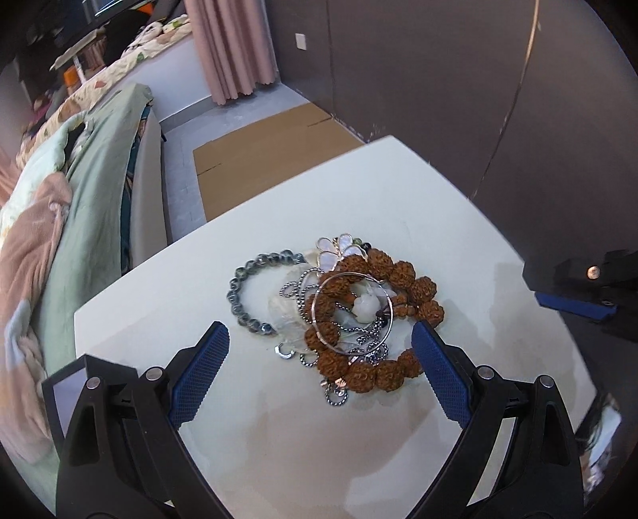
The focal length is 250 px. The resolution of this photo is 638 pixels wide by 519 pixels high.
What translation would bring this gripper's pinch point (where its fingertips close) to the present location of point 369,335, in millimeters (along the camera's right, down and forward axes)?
(33, 17, 23)

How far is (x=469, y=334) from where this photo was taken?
0.146 metres

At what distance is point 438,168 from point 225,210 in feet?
2.373

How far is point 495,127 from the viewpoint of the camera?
384 millimetres

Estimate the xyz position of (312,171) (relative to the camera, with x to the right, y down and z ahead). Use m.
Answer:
(-0.006, -0.083, 0.233)

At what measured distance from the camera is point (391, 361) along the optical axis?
13.2 centimetres

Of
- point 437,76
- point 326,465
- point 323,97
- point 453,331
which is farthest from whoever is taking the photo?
point 323,97

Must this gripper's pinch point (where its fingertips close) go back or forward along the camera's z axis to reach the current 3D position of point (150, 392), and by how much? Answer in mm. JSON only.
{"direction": "back", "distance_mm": 76}

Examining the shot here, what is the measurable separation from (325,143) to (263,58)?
2.650ft

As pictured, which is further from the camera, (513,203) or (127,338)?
(513,203)

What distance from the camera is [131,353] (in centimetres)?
15.9

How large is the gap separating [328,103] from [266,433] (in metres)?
1.220

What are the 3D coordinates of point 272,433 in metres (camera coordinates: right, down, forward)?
(-0.031, 0.117, 0.130)

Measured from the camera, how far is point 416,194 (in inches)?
8.15

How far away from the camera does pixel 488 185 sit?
1.619 feet

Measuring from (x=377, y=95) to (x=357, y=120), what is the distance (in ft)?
0.658

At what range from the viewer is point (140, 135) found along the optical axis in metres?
0.723

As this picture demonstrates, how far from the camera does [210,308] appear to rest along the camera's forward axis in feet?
0.580

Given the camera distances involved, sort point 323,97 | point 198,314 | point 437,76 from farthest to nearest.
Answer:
point 323,97 → point 437,76 → point 198,314

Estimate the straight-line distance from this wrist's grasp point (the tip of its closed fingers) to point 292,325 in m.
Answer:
0.036

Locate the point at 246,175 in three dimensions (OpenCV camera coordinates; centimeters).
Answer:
(-28.6, -31.7, 90.5)

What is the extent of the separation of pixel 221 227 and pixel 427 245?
17.9 cm

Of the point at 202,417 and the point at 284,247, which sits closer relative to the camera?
the point at 202,417

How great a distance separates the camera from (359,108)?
32.48 inches

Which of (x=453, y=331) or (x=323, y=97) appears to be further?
(x=323, y=97)

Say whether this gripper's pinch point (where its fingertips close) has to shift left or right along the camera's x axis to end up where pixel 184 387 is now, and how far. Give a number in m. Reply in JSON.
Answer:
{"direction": "left", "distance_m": 0.044}

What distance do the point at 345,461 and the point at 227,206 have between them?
85.8 cm
